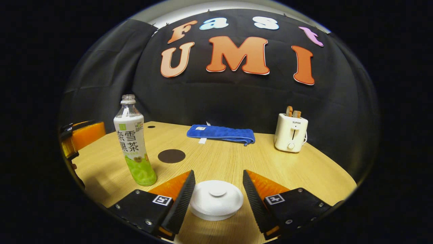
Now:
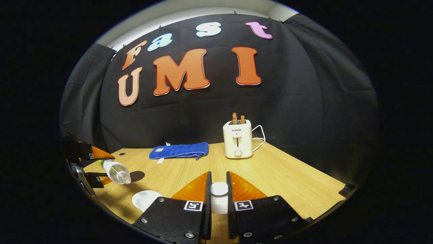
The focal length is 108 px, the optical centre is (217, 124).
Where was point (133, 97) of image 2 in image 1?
[179, 70]
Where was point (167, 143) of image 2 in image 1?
[207, 123]
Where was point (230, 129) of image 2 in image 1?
[290, 121]
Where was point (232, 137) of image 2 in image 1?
[290, 128]
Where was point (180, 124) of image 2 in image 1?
[229, 106]
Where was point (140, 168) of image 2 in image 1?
[177, 146]
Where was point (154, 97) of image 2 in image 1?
[206, 72]
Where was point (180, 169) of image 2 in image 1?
[230, 153]
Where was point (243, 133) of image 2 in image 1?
[301, 127]
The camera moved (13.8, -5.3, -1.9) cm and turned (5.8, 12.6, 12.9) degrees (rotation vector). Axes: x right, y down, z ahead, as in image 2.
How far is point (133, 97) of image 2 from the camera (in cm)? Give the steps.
Same point in image 1: (179, 70)
Lens distortion: too large to triangulate
Depth ≈ 57.4 cm
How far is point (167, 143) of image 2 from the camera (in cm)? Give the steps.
Same point in image 1: (207, 123)
Lens distortion: too large to triangulate
Depth ≈ 65.4 cm
